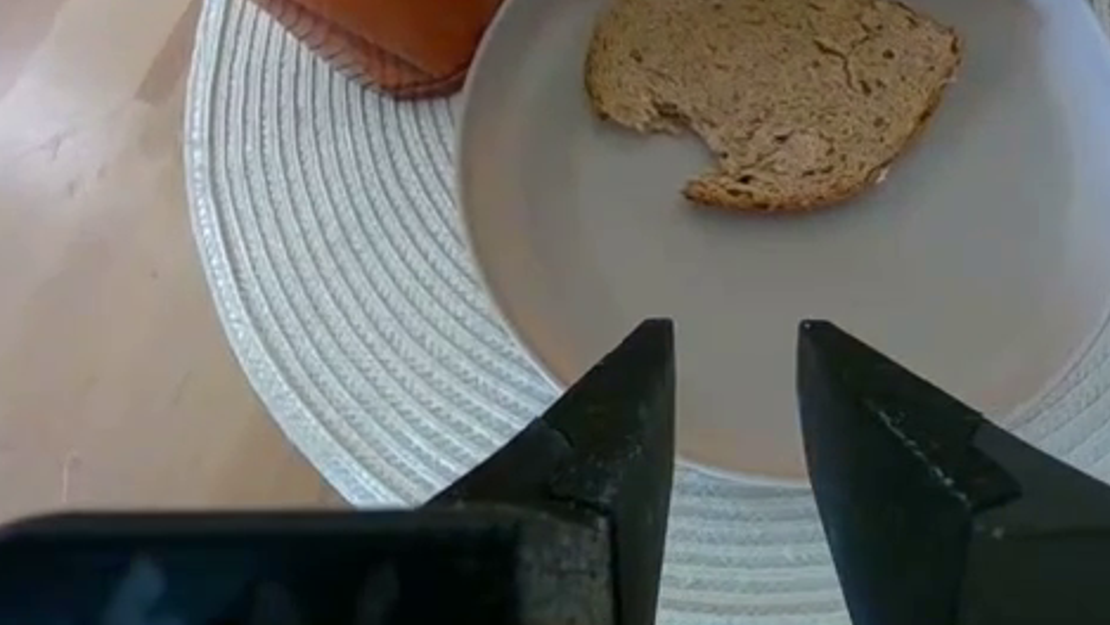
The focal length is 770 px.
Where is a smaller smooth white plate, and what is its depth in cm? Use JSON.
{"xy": [962, 266], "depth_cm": 20.9}
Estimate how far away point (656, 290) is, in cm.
21.4
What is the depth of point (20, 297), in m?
0.23
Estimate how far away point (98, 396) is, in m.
0.22
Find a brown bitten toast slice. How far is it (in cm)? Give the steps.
Position in the image: (751, 53)
Opposite edges: (609, 4), (897, 153)
Span in the image = √((897 − 609)² + (153 − 4)²) = 324 px
Physical span ≈ 9.6 cm
Depth = focal length × physical span ÷ span in the image = 770 × 9.6 ÷ 324 = 22.8 cm
